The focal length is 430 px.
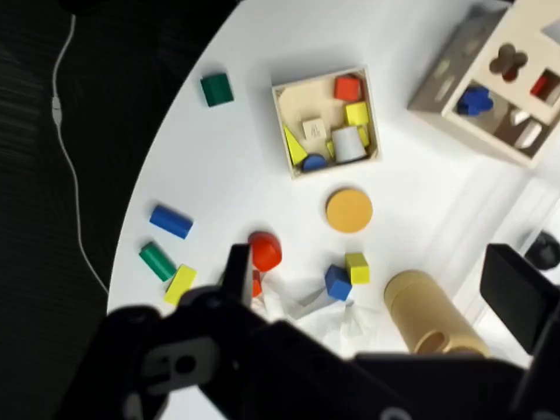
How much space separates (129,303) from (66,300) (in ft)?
3.328

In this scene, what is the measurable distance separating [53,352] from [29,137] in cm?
80.4

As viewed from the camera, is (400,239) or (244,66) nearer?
(244,66)

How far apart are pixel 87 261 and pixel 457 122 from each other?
1.382 m

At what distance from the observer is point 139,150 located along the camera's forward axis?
1428mm

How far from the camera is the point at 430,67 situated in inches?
24.27

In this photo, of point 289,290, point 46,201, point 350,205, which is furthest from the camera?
point 46,201

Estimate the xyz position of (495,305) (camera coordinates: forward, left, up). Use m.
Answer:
(0.151, -0.076, -0.034)

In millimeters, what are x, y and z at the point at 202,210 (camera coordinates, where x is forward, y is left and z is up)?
(674, 122, 0)

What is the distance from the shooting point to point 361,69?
23.17 inches

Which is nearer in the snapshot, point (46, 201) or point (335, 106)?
point (335, 106)

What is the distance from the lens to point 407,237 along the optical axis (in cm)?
68.4

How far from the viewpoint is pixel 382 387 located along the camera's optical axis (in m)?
0.076

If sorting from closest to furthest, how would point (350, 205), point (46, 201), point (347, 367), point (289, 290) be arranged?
point (347, 367) < point (350, 205) < point (289, 290) < point (46, 201)

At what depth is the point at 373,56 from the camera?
61.3 cm

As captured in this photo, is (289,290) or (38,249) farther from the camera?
(38,249)

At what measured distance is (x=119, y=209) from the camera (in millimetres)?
1480

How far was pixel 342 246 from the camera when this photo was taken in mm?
689

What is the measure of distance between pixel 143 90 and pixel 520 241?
116.4 cm

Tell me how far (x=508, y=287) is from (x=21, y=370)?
1.927m

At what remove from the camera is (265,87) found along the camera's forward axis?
2.050ft

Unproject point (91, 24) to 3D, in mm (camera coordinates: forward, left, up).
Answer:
(1336, 584, 576)

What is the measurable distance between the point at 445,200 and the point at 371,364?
624 mm
